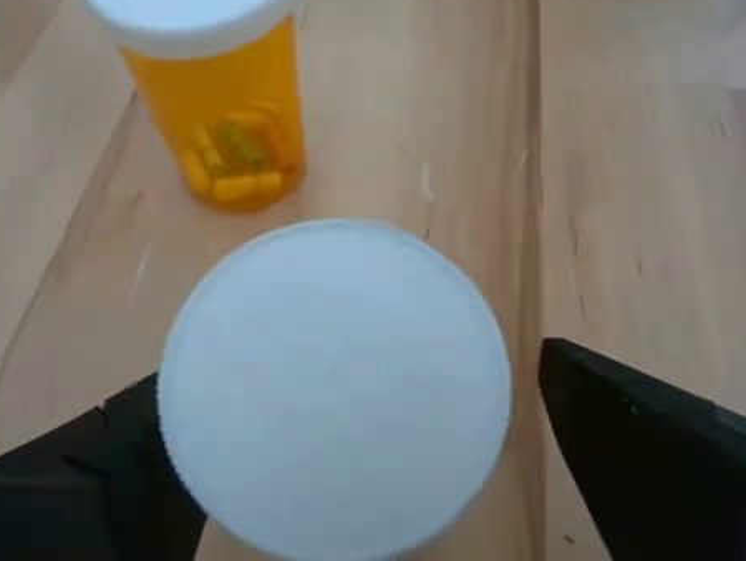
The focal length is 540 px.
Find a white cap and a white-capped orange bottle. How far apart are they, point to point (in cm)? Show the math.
White cap: pixel (337, 380), depth ≈ 6.3 cm
White-capped orange bottle: pixel (196, 15), depth ≈ 10.4 cm
Offset in the image plane ≈ 6.8 cm
Depth offset = 10.4 - 6.3 = 4.1 cm
Total distance = √(offset in the image plane² + depth offset²) = √(6.8² + 4.1²) = 7.9 cm
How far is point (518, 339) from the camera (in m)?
0.138
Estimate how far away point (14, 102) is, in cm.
18.4
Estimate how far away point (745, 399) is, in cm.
12.9
